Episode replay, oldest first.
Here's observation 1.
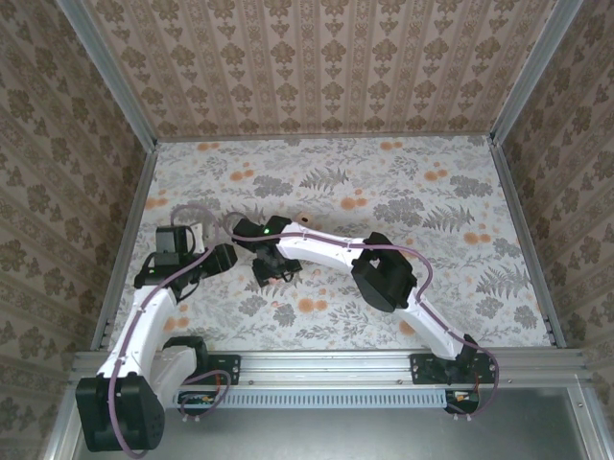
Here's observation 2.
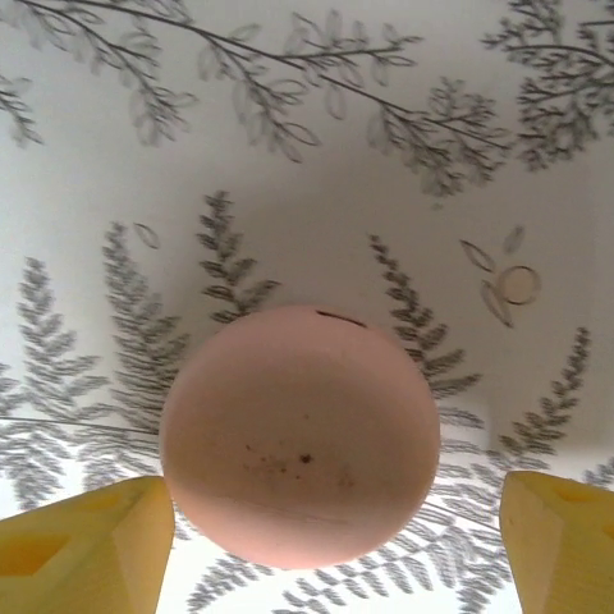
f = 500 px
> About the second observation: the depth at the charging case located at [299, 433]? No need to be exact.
Around 79 millimetres.
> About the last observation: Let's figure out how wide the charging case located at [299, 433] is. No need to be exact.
Around 47 millimetres.
